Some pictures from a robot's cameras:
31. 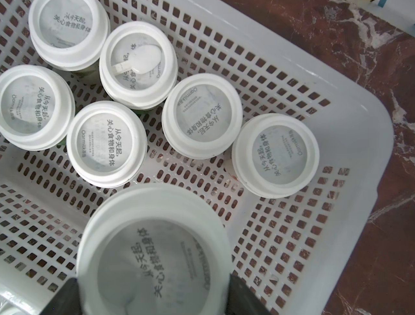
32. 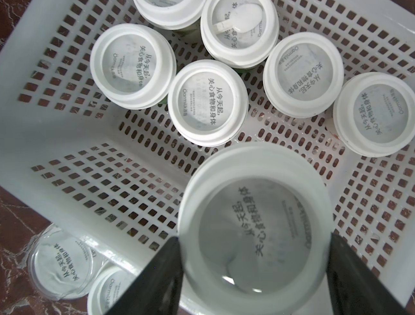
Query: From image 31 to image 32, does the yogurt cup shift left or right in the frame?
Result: Right
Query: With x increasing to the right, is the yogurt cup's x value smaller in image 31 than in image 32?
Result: Yes
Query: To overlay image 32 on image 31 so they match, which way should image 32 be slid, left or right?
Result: Left
